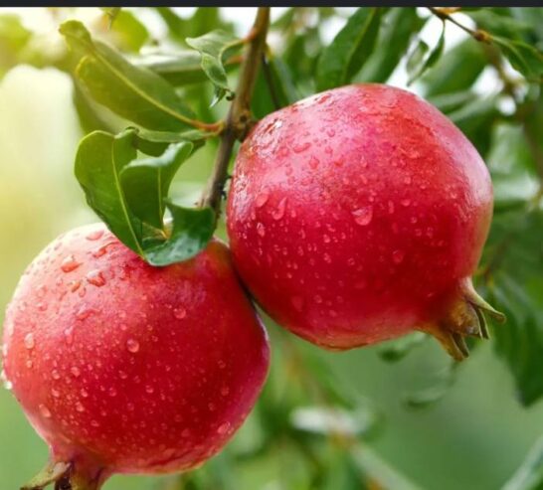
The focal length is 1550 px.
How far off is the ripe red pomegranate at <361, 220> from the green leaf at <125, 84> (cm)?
12.1 cm.
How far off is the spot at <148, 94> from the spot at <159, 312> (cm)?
10.3 cm.
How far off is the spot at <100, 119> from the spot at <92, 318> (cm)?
17.6 cm.
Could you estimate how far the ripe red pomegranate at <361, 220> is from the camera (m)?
0.471 m.
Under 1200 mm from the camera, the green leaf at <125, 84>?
Yep.
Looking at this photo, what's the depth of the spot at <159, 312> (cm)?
48.5 cm.
